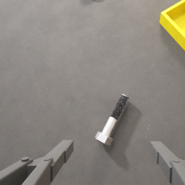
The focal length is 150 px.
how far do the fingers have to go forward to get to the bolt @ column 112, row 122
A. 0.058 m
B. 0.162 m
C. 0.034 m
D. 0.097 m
B
